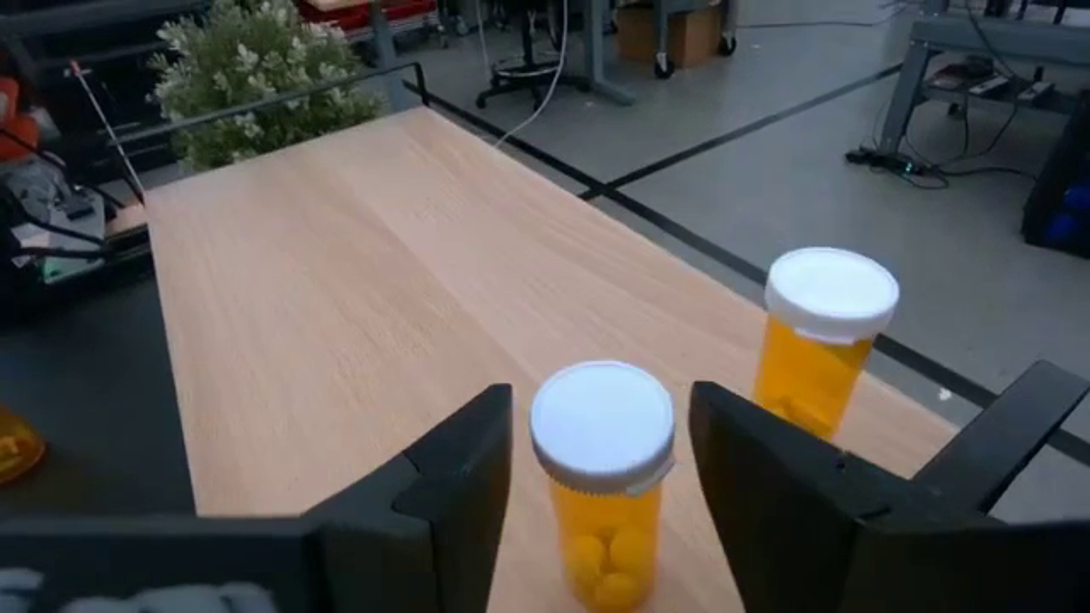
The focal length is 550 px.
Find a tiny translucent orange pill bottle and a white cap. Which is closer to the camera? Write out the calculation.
Tiny translucent orange pill bottle: pixel (830, 290), depth ≈ 12.0 cm
White cap: pixel (603, 407), depth ≈ 9.9 cm
Depths: 9.9 < 12.0
Closer to the camera: white cap
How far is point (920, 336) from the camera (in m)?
1.497
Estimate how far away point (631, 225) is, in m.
2.026
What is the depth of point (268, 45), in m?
0.435
